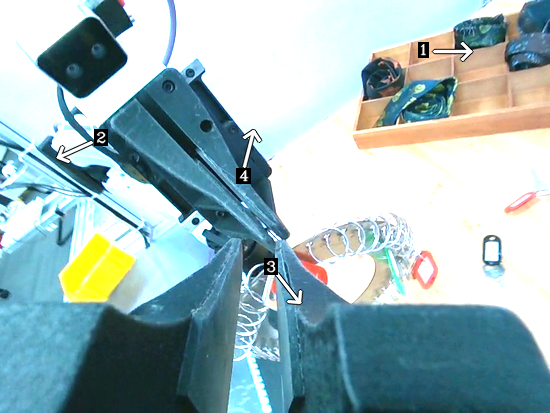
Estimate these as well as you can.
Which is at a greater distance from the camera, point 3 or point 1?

point 1

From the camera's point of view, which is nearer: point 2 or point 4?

point 2

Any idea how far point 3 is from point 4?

roughly 767 mm

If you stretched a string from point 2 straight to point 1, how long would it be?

roughly 734 mm

